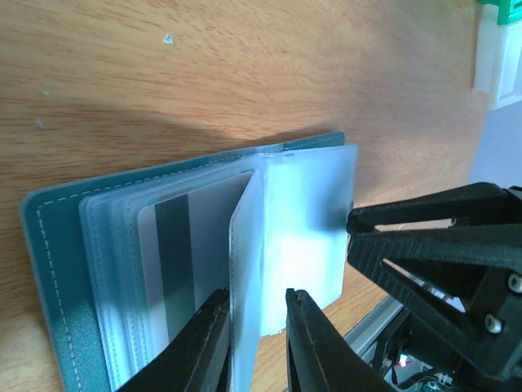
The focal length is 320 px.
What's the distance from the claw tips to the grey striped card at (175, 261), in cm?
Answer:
About 3.3 cm.
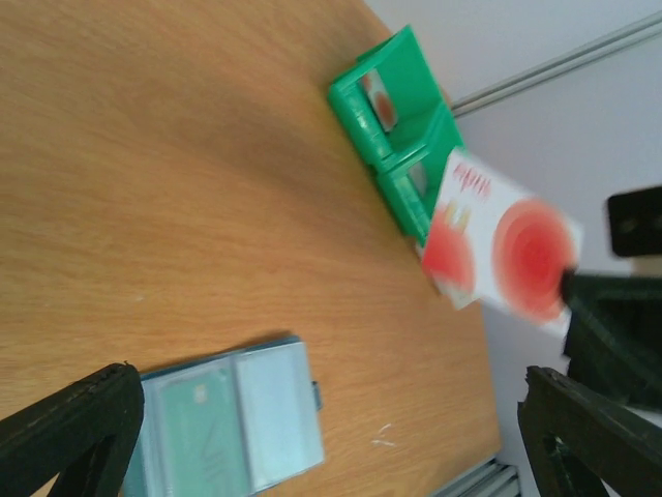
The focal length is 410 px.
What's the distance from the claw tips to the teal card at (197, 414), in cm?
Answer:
About 19.8 cm.
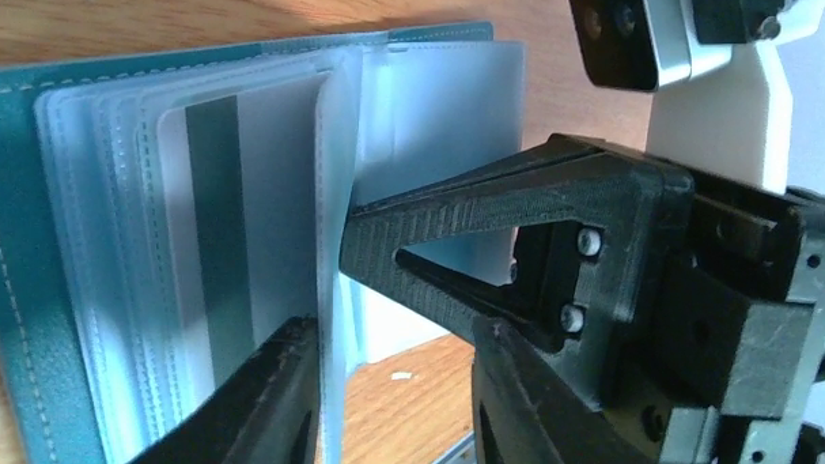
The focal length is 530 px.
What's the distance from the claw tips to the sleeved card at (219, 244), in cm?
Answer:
About 4.6 cm.
